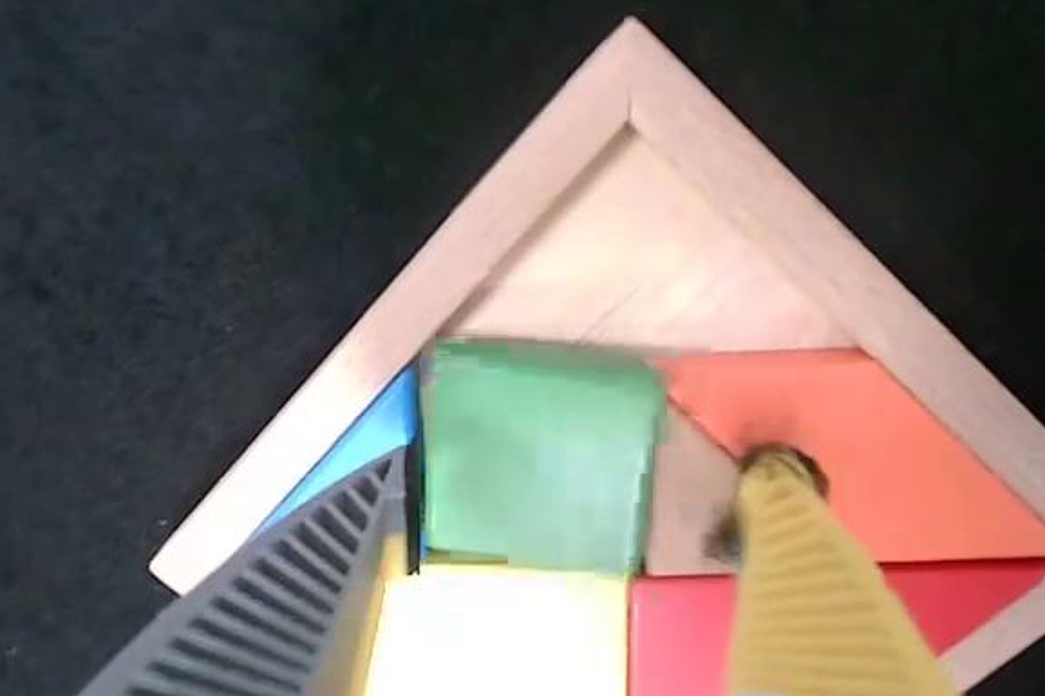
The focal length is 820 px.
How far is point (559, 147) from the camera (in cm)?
11.4
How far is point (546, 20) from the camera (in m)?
0.112
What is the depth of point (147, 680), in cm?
8.3
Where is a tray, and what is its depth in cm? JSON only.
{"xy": [633, 87], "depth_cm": 11.0}
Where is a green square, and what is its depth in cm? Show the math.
Location: (534, 456)
Opposite edges: (425, 446), (651, 465)
Span in the image = sqrt((651 - 425)^2 + (465 - 446)^2) = 227 px
Real span: about 3.5 cm
Distance = focal length * real span / span in the image = 820 * 3.5 / 227 = 12.6 cm
